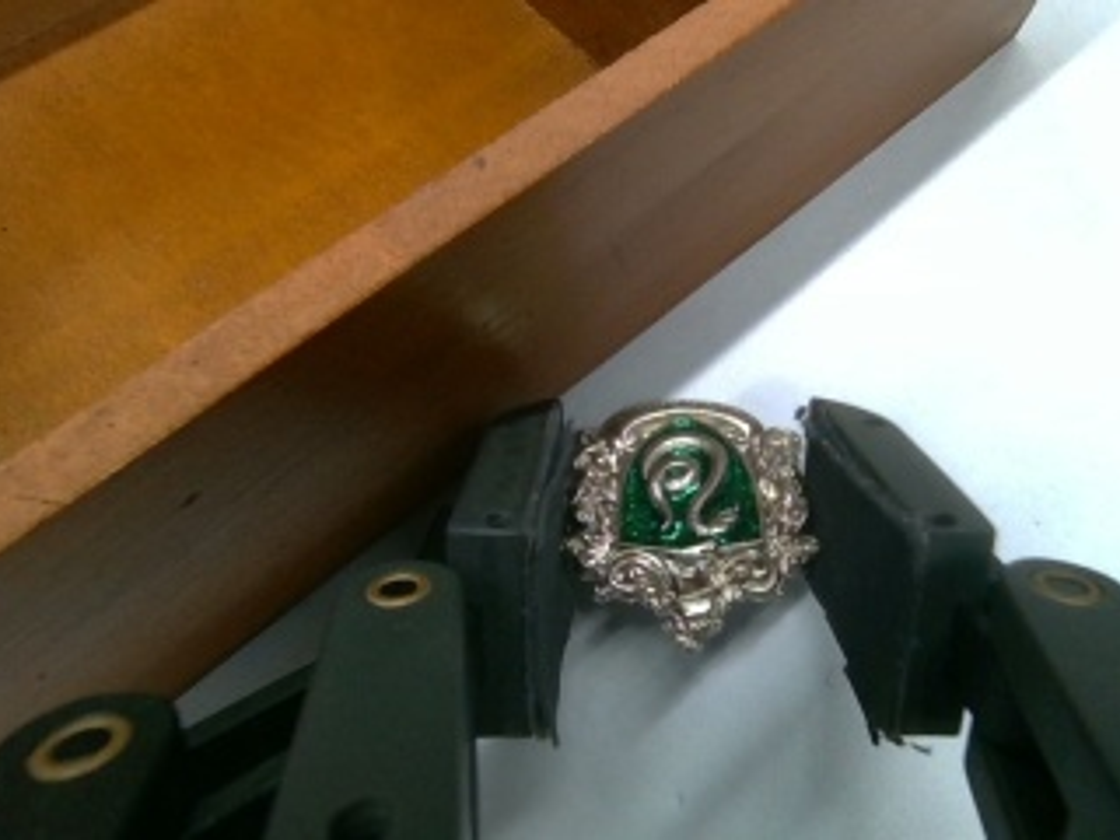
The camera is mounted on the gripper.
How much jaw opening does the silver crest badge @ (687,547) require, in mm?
It's about 25mm across.

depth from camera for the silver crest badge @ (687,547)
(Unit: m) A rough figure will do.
Roughly 0.08m from the viewpoint.

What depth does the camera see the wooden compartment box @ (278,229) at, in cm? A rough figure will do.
Roughly 13cm from the viewpoint.

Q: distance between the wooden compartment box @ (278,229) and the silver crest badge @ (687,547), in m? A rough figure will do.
Roughly 0.09m.

